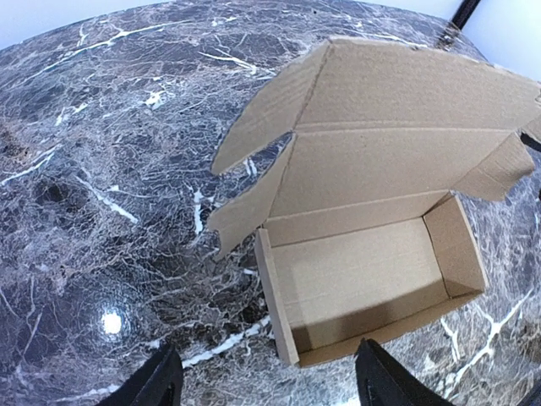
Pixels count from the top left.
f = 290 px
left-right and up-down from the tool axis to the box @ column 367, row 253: Right 8.9 centimeters and down 5.2 centimeters
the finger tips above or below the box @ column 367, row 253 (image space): Below
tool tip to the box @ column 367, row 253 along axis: 14.4 centimeters
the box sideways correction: Right 8.9 centimeters
